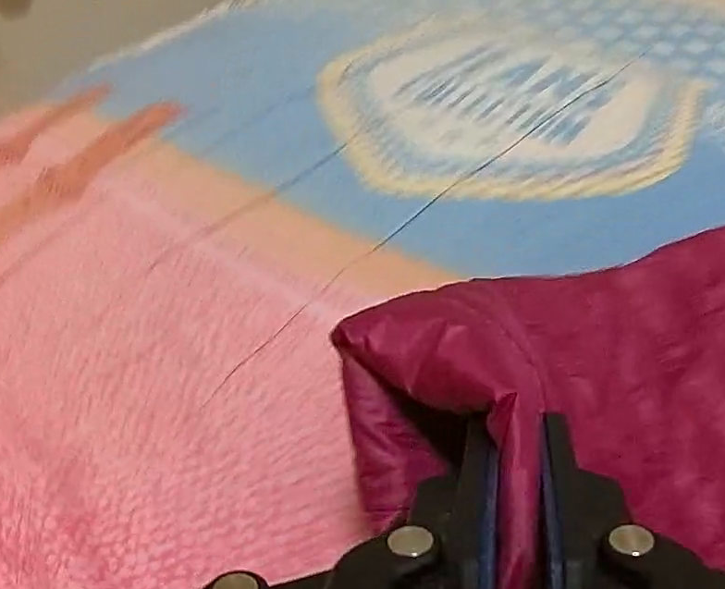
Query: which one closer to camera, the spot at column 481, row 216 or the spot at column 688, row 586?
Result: the spot at column 688, row 586
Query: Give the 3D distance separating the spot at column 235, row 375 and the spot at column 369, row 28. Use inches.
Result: around 18.2 inches
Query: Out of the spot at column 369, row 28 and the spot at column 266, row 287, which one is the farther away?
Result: the spot at column 369, row 28
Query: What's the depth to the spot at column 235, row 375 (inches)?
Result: around 10.2 inches
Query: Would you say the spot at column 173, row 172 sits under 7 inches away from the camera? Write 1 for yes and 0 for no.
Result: 0
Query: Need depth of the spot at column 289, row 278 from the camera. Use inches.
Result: around 12.0 inches
